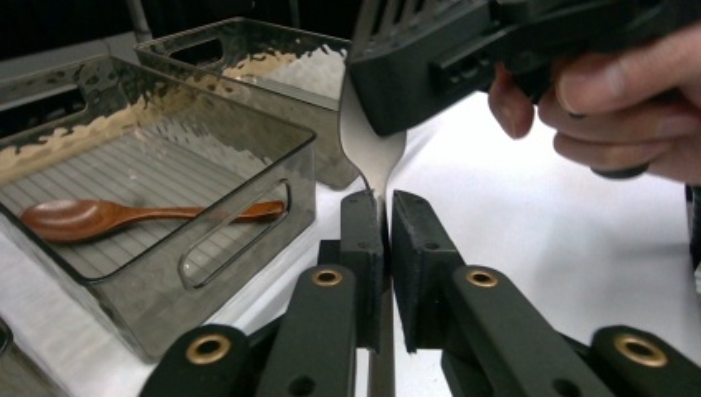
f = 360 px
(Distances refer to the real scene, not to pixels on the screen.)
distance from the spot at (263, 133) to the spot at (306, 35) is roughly 0.211 meters
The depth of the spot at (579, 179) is 0.339 meters.
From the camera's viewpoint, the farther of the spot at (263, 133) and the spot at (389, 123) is the spot at (263, 133).
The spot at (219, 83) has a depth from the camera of 0.318 meters.
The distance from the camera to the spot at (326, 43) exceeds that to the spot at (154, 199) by 0.118 meters.
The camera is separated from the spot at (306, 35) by 0.425 meters.
